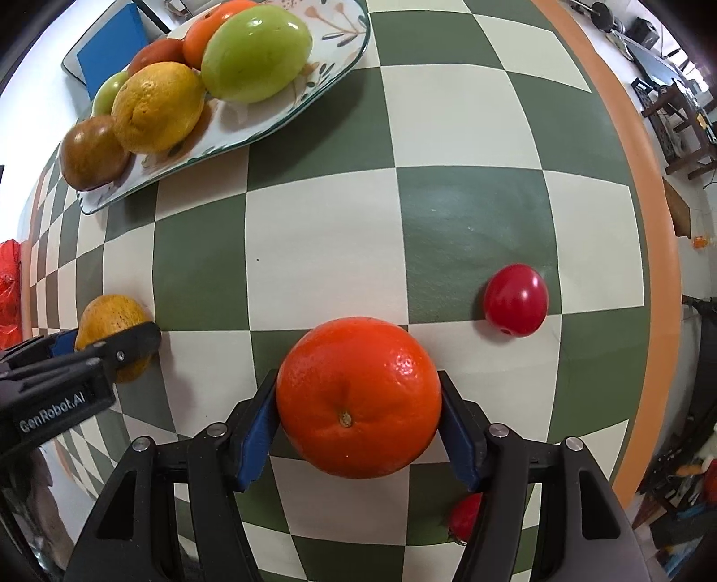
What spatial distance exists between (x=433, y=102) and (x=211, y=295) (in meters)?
0.138

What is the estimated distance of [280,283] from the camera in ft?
0.368

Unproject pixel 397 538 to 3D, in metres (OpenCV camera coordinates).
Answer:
(0.023, 0.128, 0.108)

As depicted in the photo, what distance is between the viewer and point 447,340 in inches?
4.04

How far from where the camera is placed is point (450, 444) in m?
0.081

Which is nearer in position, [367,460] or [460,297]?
[367,460]

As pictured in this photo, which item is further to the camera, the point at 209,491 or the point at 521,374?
the point at 521,374

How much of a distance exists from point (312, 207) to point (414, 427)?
0.092 metres

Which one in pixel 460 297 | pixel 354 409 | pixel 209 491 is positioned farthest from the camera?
pixel 460 297

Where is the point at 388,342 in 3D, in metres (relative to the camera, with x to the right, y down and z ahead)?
(0.010, 0.012, 0.085)

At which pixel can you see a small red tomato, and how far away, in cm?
(516, 300), 8.9 cm

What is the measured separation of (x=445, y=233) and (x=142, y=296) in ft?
0.536

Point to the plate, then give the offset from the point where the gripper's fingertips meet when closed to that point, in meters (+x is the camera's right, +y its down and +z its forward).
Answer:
(224, 134), offset (-0.069, -0.124, -0.017)

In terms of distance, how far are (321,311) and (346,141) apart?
7.5cm

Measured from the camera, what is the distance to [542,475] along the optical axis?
0.184 ft

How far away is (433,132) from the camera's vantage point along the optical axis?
10.0cm

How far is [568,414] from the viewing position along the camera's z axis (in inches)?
3.76

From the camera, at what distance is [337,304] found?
0.109m

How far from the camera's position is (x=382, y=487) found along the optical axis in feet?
0.357
